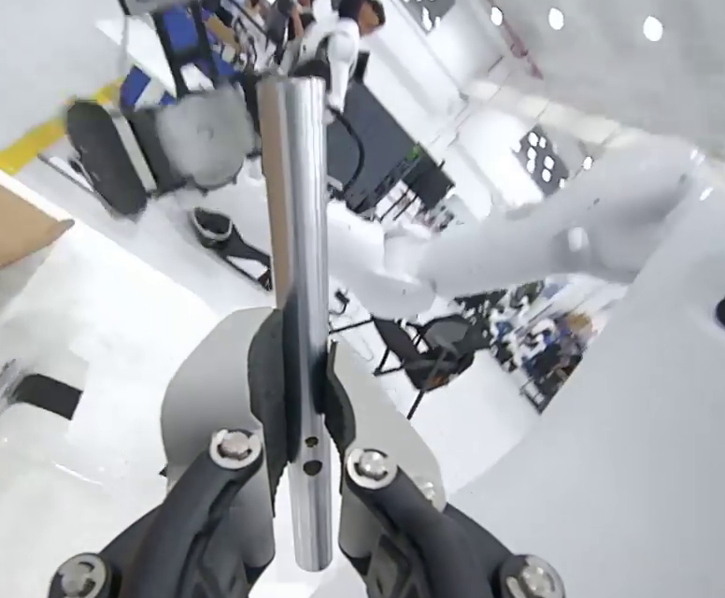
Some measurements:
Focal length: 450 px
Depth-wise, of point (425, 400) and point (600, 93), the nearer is point (425, 400).
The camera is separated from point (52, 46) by 3.00 m.
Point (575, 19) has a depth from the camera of 6.06 m.
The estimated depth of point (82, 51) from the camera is 3.40 m.
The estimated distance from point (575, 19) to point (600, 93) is 1.12 m.
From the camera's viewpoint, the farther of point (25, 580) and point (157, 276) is point (157, 276).
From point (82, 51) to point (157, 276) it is 3.82 m.
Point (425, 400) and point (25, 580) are 3.25 m apart.
